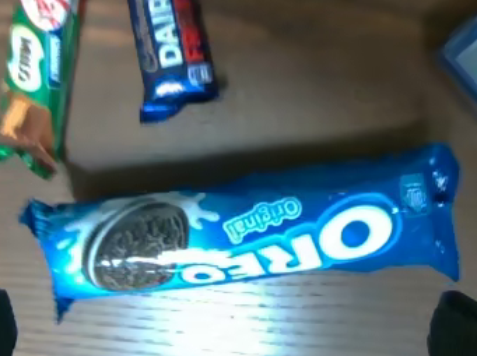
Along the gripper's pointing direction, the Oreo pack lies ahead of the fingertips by 7.8 centimetres.
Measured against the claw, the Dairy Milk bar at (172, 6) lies left.
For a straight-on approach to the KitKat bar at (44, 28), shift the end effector 7.7 centimetres to the left and 3.4 centimetres up.
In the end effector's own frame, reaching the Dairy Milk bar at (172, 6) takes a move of 1.9 centimetres to the left, 4.3 centimetres up and 13.5 centimetres forward.
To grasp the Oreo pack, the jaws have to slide right.
